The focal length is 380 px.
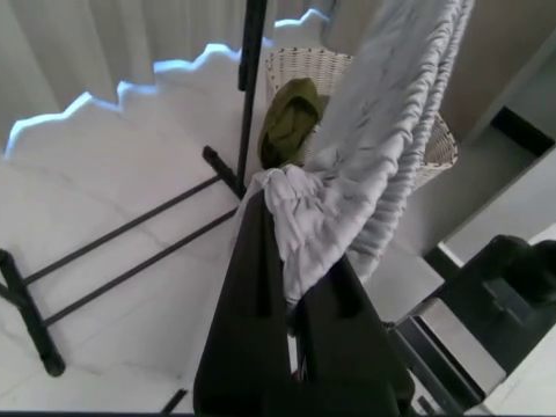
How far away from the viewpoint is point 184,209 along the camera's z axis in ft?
4.037

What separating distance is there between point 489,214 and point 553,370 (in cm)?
48.9

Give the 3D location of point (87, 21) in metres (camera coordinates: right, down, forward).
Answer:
(-0.602, -0.593, 1.138)

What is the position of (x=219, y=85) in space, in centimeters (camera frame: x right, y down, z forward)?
(-24.7, -52.0, 157.1)

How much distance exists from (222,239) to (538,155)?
135.5cm

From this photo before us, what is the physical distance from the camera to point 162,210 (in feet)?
3.975

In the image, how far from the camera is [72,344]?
961 millimetres

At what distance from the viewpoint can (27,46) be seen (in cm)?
109.9

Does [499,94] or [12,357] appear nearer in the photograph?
[12,357]

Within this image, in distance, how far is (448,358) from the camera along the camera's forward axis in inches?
21.99

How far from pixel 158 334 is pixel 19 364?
0.360 meters

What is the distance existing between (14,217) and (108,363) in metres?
0.569

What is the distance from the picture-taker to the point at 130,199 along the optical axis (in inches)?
48.02

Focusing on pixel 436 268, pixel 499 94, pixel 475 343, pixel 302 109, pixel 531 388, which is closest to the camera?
pixel 475 343

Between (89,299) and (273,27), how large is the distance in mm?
1398

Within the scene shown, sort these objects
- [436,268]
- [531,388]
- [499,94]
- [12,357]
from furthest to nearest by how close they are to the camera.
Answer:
[499,94] > [436,268] > [531,388] > [12,357]

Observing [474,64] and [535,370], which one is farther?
[474,64]

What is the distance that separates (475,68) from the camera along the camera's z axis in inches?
56.65

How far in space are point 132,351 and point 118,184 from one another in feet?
1.826

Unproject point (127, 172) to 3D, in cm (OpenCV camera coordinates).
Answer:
(-52.4, -12.7, 127.5)

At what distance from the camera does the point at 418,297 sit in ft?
3.966

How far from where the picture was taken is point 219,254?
45.10 inches
